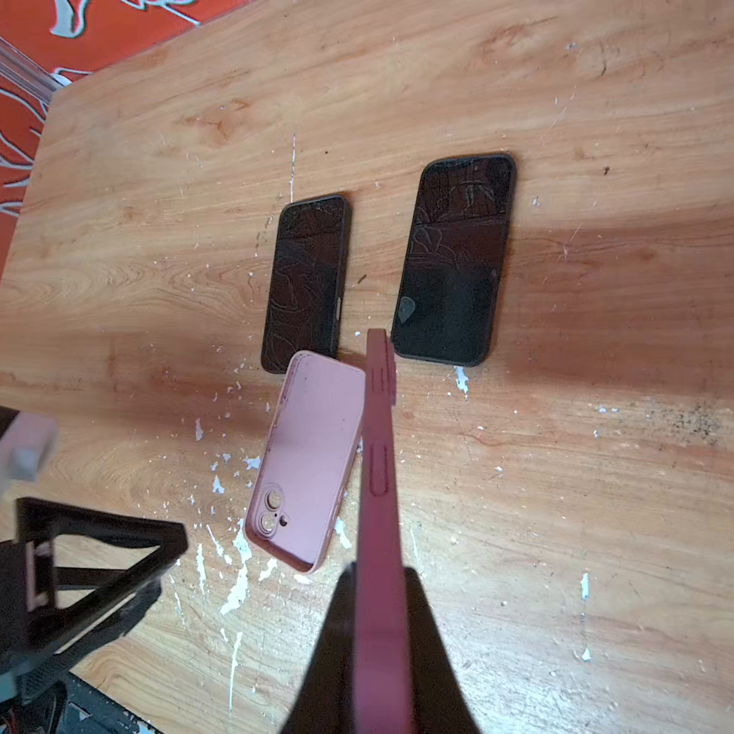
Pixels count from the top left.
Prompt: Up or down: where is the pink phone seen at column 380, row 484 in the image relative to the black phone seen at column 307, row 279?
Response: down

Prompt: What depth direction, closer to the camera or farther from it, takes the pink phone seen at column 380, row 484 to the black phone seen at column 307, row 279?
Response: farther

